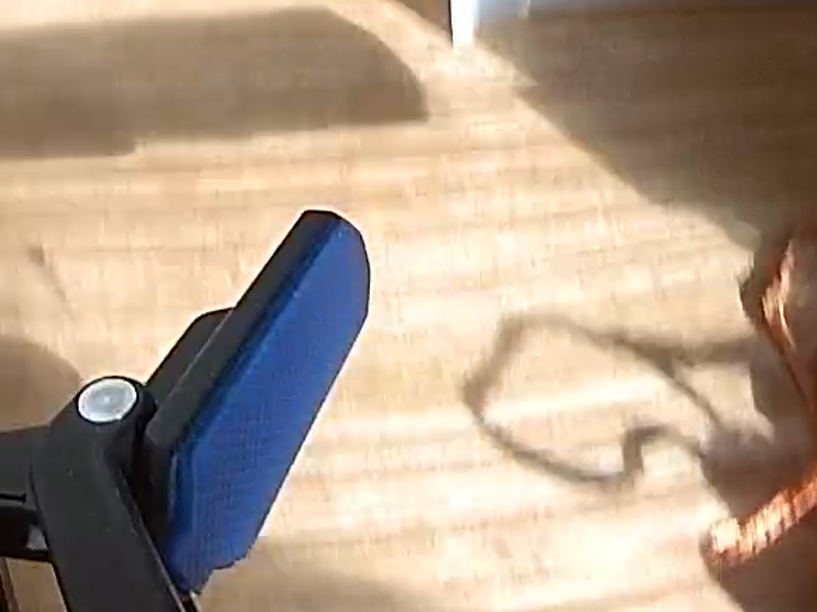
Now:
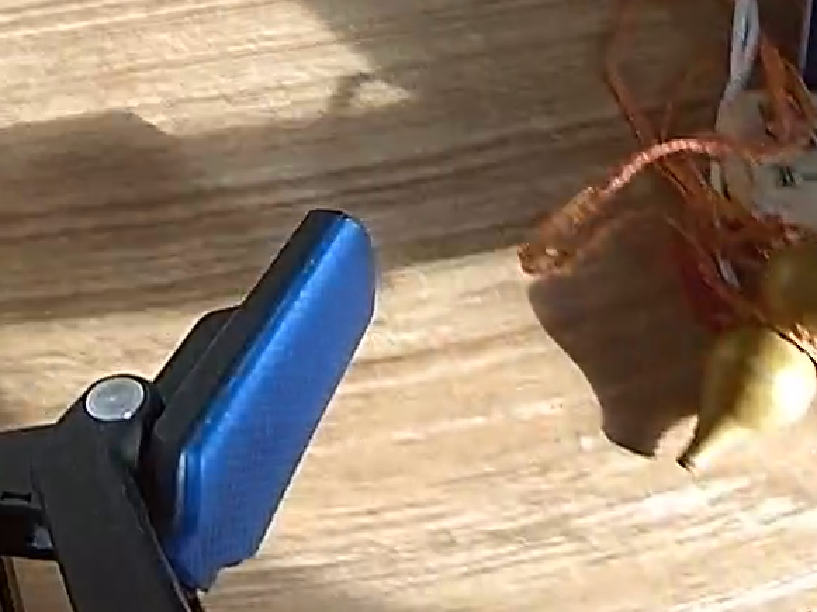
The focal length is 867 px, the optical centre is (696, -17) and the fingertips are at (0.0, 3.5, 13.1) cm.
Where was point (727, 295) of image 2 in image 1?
out of view
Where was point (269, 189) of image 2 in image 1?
[434, 433]
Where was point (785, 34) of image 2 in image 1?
out of view
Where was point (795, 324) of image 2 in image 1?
out of view
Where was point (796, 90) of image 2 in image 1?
out of view
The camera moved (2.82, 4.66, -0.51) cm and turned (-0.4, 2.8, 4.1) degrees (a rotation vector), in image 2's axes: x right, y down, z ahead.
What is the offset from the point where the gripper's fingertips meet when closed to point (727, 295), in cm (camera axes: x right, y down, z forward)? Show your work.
Same point in image 1: out of view, so can't triangulate
Depth ≈ 12.9 cm
Right of the camera ≈ 0.5 cm
Down from the camera ≈ 4.9 cm
From the fingertips = (right, down, depth) - fingertips = (0.5, 4.9, 12.9) - (0.0, 3.5, 13.1) = (0.5, 1.4, -0.2) cm
If I closed now, would that point be between the fingertips? maybe
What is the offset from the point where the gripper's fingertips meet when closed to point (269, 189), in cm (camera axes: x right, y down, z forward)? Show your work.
Same point in image 1: (434, 433)
Lens distortion: too large to triangulate
Depth ≈ 13.5 cm
Right of the camera ≈ -7.4 cm
Down from the camera ≈ 3.6 cm
From the fingertips = (right, down, depth) - fingertips = (-7.4, 3.6, 13.5) - (0.0, 3.5, 13.1) = (-7.4, 0.1, 0.4) cm
If I closed now, would that point be between the fingertips? no
